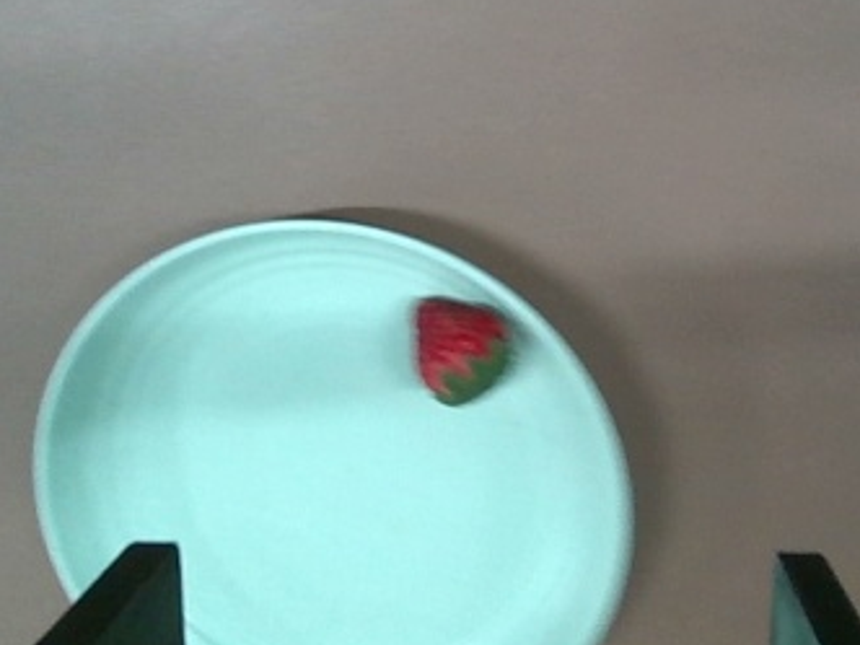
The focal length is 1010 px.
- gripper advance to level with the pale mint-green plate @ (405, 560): 7 inches.
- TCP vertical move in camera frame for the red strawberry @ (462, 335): Up.
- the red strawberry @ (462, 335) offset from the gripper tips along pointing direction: 6 inches.
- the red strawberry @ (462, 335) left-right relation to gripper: Left.
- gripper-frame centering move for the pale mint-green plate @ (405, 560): Left: 2 inches, down: 3 inches.
